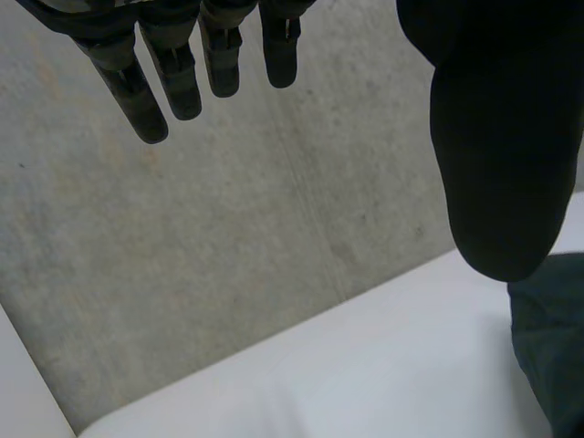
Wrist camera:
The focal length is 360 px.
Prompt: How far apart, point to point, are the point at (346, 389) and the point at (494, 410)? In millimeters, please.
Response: 185

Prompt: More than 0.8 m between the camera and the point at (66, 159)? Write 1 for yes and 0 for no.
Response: 0

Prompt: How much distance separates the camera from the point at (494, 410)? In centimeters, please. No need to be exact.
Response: 38

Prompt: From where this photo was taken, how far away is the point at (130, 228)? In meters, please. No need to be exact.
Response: 0.64

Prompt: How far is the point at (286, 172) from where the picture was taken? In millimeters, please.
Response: 698

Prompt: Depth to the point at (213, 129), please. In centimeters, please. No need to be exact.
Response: 66

